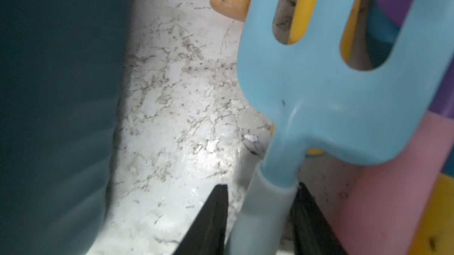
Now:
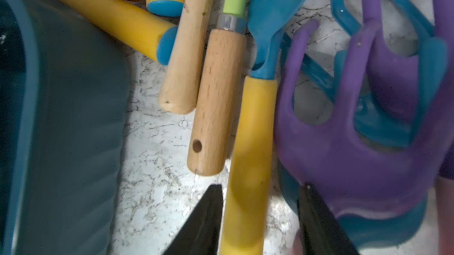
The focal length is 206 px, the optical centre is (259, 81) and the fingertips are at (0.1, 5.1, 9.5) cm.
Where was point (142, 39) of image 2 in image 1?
out of view
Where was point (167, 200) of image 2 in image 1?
[185, 78]
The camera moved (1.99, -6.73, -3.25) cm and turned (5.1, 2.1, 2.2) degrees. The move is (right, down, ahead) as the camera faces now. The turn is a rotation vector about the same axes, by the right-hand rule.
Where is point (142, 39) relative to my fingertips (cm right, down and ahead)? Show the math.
Match in image 1: out of view, so can't triangulate
Depth by eye: about 12.4 cm
Right of the camera: about -7.0 cm
Down from the camera: about -2.3 cm
From the fingertips = (right, down, depth) - fingertips = (-7.0, -2.3, 12.4) - (0.1, 5.1, 9.5) = (-7.1, -7.4, 2.9) cm
Is that point where the fingertips would close? no
